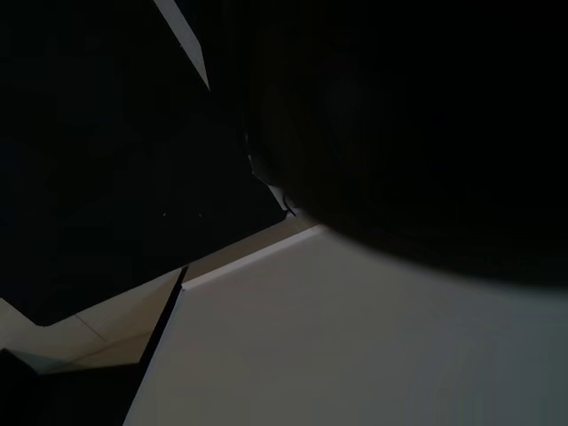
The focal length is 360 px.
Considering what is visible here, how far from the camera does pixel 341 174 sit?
3.93 inches

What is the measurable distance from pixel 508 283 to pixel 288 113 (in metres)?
0.083

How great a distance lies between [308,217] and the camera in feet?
0.430

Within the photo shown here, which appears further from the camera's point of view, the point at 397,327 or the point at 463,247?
the point at 397,327

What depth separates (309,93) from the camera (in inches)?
3.34

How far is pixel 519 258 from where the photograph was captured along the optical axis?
3.10 inches

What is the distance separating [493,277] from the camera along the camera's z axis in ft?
0.275

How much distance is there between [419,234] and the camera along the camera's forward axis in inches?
3.89

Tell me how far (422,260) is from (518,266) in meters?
0.029

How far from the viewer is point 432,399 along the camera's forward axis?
10.3 cm

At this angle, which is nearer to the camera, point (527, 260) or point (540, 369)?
point (527, 260)

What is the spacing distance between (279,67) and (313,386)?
0.126 metres

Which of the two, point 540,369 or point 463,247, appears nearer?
point 463,247

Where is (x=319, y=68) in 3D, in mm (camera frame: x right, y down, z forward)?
(8, -32, 82)

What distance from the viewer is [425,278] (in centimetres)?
12.1

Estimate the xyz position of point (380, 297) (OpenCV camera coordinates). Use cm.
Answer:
(3.7, 3.4, 13.7)

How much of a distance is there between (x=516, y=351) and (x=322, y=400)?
7.5cm

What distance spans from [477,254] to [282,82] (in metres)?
0.068

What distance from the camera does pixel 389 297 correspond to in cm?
13.2

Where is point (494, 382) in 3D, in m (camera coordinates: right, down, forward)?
(0.071, 0.058, 0.120)
